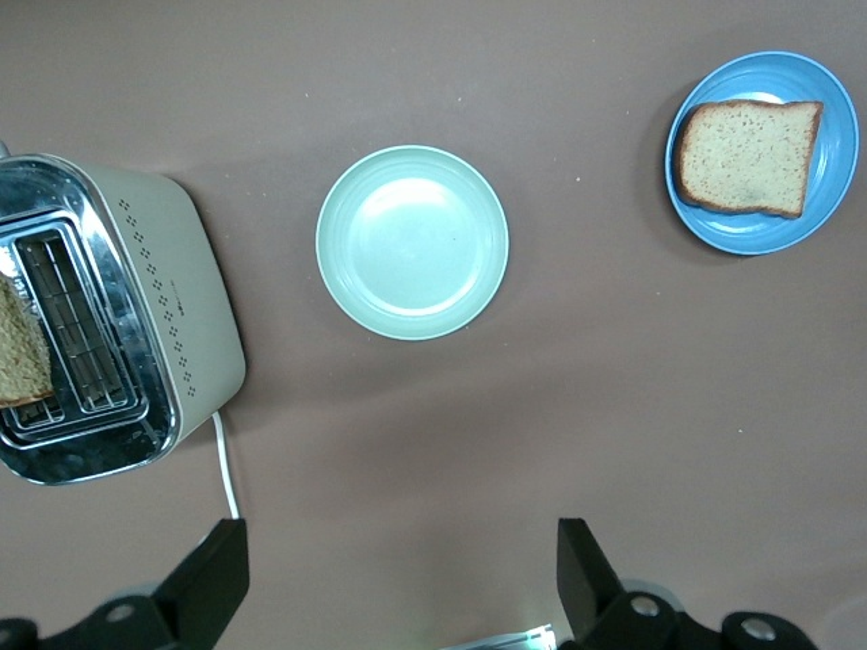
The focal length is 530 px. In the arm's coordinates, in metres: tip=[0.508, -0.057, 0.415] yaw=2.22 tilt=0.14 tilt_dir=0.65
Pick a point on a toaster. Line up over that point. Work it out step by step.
Toaster: at (106, 253)
Going straight down, the gripper lands at: (427, 300)
Offset right in the picture: about -0.230 m
Offset up in the picture: about 0.072 m
Picture right, in the arm's axes = (cos(yaw), sin(yaw)) = (cos(2.22), sin(2.22)) = (-0.605, 0.797)
Picture up, in the arm's axes = (-sin(yaw), cos(yaw)) = (-0.797, -0.605)
Move = offset right * picture right + offset up * picture up = -0.230 * (-0.605, 0.797) + 0.072 * (-0.797, -0.605) = (0.082, -0.227) m
Target = tip + move = (0.508, -0.057) + (0.082, -0.227) = (0.590, -0.284) m
Distance to move = sqrt(0.082^2 + (-0.227)^2) = 0.241 m
Already lined up (within 0.02 m)? 0.241 >= 0.02, so no
